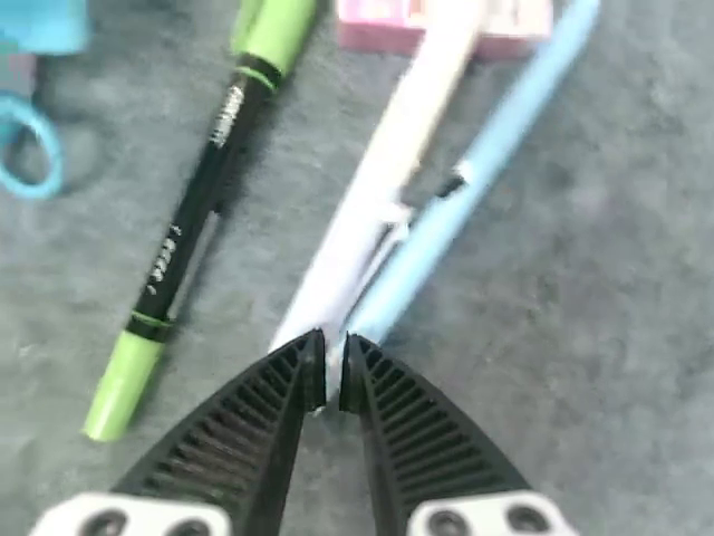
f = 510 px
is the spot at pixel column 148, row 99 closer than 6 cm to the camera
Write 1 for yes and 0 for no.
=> 0
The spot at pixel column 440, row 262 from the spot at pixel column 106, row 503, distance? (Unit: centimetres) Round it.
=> 10
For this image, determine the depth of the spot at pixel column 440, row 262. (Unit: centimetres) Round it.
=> 14
